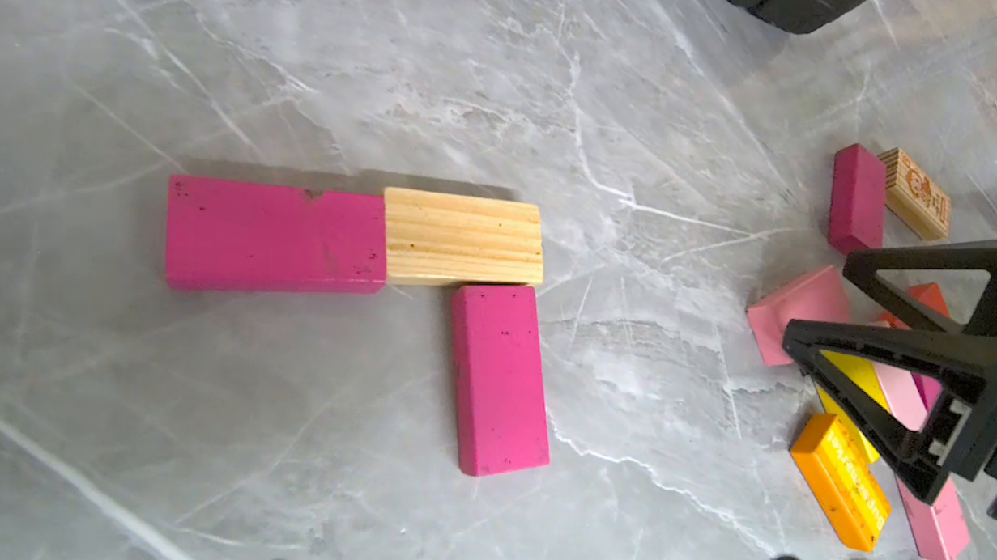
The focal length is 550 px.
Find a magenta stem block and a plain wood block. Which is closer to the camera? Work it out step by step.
Magenta stem block: at (858, 167), depth ≈ 32.1 cm
Plain wood block: at (459, 239), depth ≈ 19.1 cm
Depths: 19.1 < 32.1
Closer: plain wood block
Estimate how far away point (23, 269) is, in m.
0.145
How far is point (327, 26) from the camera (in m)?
0.197
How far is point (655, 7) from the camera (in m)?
0.283
